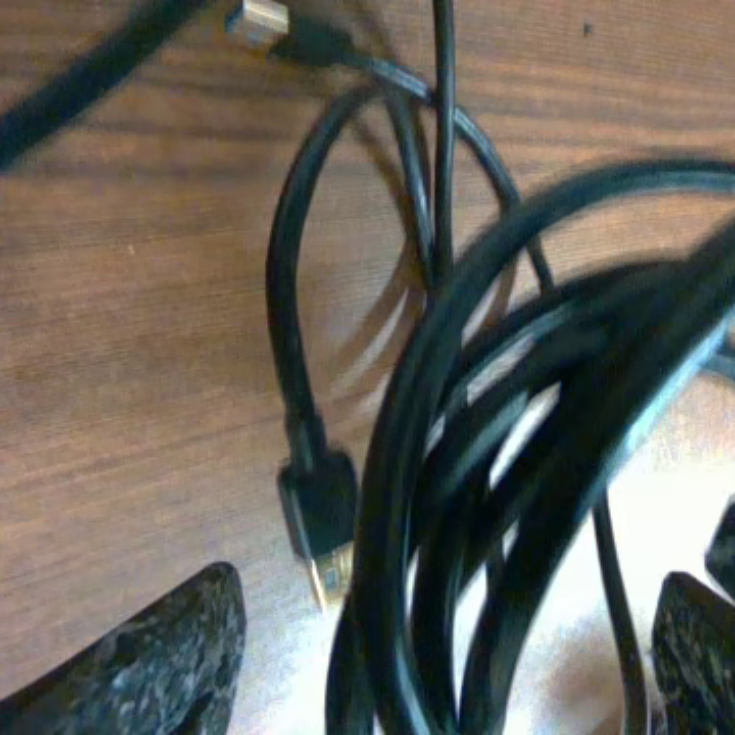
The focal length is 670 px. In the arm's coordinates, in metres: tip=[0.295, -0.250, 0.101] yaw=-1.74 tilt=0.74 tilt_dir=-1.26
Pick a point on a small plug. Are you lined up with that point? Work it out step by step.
Small plug: at (290, 37)
Where the gripper would land if lowered vertically: (435, 590)
Gap right in the image: about 0.026 m, after correcting for the viewing angle (in raw pixels, the point is left of the landing spot)
Gap up in the image: about 0.109 m
Image right, in the arm's axes = (cos(yaw), sin(yaw)) = (cos(-1.74), sin(-1.74)) = (-0.168, -0.986)
Image up, in the arm's axes = (-sin(yaw), cos(yaw)) = (0.986, -0.168)
Move = gap right * image right + gap up * image up = 0.026 * (-0.168, -0.986) + 0.109 * (0.986, -0.168) = (0.103, -0.044) m
Goal = tip + move = (0.295, -0.250) + (0.103, -0.044) = (0.398, -0.294) m
Distance to move = sqrt(0.103^2 + (-0.044)^2) = 0.112 m
Lined up (within 0.02 m)? 0.112 >= 0.02, so no
